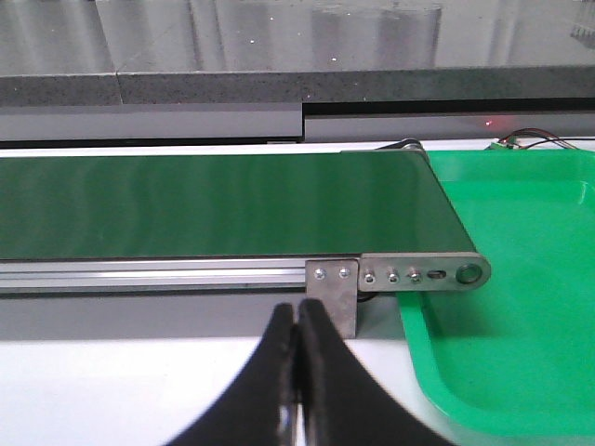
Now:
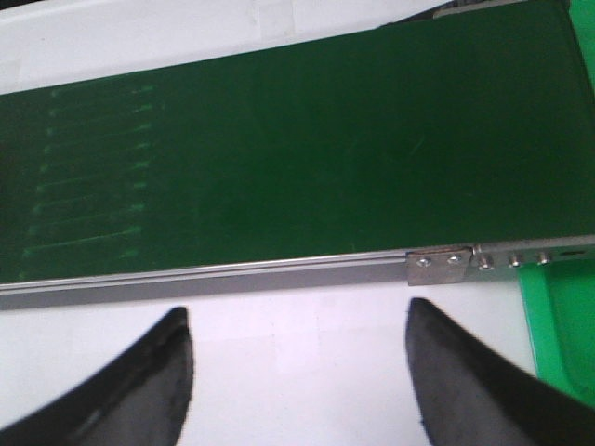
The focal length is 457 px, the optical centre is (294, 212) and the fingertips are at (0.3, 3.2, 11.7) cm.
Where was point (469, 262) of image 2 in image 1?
[357, 278]
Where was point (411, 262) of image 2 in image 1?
[309, 273]
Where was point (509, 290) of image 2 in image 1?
[398, 345]
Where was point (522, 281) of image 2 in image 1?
[406, 324]
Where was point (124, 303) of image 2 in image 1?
[17, 341]
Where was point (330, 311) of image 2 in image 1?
[229, 355]
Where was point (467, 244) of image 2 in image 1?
[354, 254]
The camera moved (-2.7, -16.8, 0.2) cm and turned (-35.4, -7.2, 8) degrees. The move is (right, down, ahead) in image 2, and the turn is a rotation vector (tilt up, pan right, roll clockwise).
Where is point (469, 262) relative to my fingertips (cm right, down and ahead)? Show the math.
Match in image 1: (357, 278)
Lens distortion: small
Without the rotation = (357, 278) rotated by (35.4, 7.2, -8) degrees = (418, -41)
Shift in y = -41 - 262 = -303 px
Pixels from centre = -41 - 212 = -253 px
Depth = (focal length * move down - pixels from centre * move ahead) / shift = (457 * (-16.8) - (-253) * 0.2) / (-303) = (-7677.6 - (-50.6)) / (-303) = -7627 / (-303) = 25.2 cm
Right of the camera = (x - centre x) * depth / focal length = (469 - 294) * 25.2 / 457 = 9.6 cm
Down from the camera = (y - centre y) * depth / focal length = (262 - 212) * 25.2 / 457 = 2.8 cm
From the fingertips = (right, down, depth) - fingertips = (9.6, 2.8, 25.2) - (0.3, 3.2, 11.7) = (9.3, -0.4, 13.5) cm
Between the fingers? no
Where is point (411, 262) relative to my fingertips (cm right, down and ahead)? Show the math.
Match in image 1: (309, 273)
Lens distortion: small
Without the rotation = (309, 273) rotated by (35.4, 7.2, -8) degrees = (362, -38)
Shift in y = -38 - 262 = -300 px
Pixels from centre = -38 - 212 = -250 px
Depth = (focal length * move down - pixels from centre * move ahead) / shift = (457 * (-16.8) - (-250) * 0.2) / (-300) = (-7677.6 - (-50)) / (-300) = -7627.6 / (-300) = 25.4 cm
Right of the camera = (x - centre x) * depth / focal length = (411 - 294) * 25.4 / 457 = 6.5 cm
Down from the camera = (y - centre y) * depth / focal length = (262 - 212) * 25.4 / 457 = 2.8 cm
From the fingertips = (right, down, depth) - fingertips = (6.5, 2.8, 25.4) - (0.3, 3.2, 11.7) = (6.2, -0.4, 13.7) cm
Between the fingers? no
